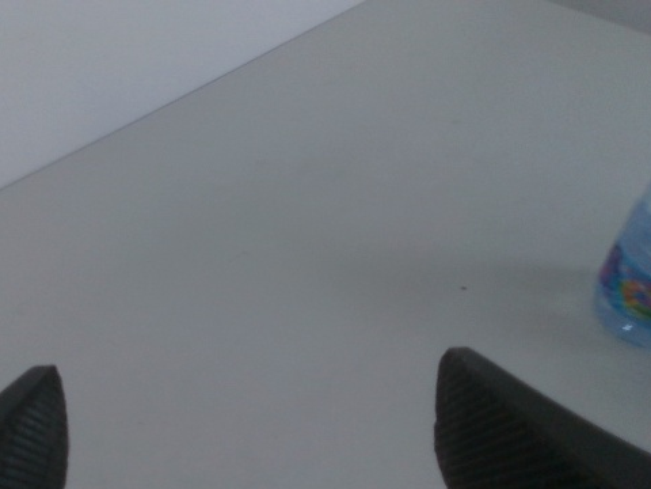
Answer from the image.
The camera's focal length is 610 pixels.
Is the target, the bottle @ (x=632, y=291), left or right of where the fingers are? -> Right for the bottle @ (x=632, y=291).
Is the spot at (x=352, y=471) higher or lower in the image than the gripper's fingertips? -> The spot at (x=352, y=471) is lower in the image.
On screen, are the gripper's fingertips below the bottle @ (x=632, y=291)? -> Yes.
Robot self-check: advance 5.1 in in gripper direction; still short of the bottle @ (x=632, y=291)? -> Yes.
